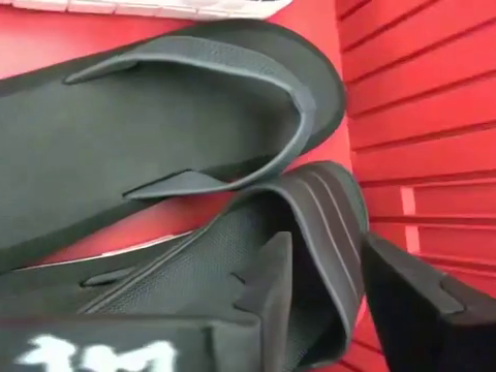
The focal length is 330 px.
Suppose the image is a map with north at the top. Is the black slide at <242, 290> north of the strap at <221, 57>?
no

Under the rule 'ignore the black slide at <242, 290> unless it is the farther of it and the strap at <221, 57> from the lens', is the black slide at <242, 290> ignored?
yes

